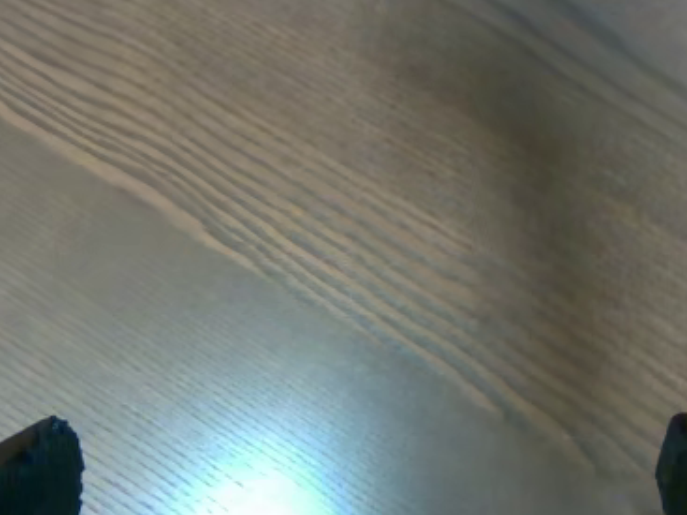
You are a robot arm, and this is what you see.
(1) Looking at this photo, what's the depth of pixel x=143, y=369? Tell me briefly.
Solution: 358 millimetres or so.
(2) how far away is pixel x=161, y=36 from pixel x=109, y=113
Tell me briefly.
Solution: Approximately 57 millimetres.
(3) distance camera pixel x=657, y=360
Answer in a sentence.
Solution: It's about 346 millimetres away.
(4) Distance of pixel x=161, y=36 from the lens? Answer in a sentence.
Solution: I'd say 371 millimetres.
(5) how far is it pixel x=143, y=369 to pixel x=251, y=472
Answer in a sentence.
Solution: It comes to 86 millimetres.
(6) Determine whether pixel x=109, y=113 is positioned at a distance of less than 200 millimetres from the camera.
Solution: no
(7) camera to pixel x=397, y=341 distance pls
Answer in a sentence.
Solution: It's roughly 353 millimetres from the lens.
